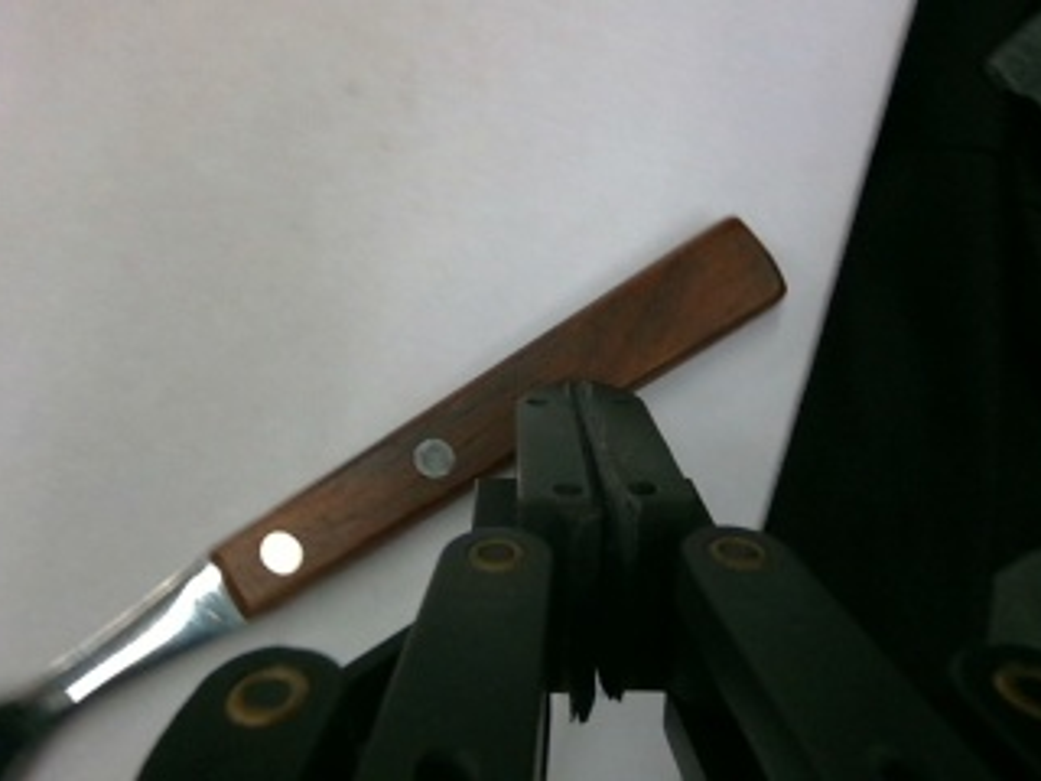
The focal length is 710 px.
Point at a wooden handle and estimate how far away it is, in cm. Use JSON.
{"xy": [697, 294], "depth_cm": 9.7}
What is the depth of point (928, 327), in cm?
17.2
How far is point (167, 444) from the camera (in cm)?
11.5
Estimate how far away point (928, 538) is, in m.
0.17
